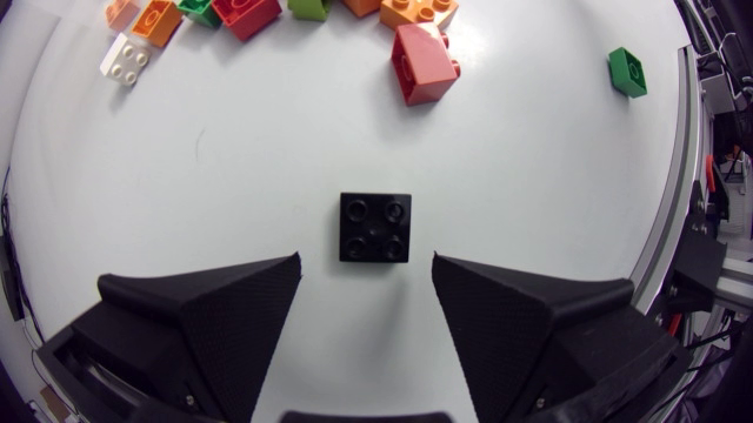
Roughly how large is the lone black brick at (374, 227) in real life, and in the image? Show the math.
Real size ≈ 3.1 cm
Opposite edges: (373, 263), (375, 194)
Apparent size = √((375 - 373)² + (263 - 194)²) = 69 px
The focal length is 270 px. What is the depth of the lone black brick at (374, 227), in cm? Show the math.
Depth = focal length × real size / apparent size = 270 × 3.1 / 69 = 12.1 cm
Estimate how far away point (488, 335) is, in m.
0.06
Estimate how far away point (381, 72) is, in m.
0.13
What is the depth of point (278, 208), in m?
0.14
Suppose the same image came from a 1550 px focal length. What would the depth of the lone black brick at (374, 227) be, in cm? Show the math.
Depth = focal length × real size / apparent size = 1550 × 3.1 / 69 = 69.6 cm
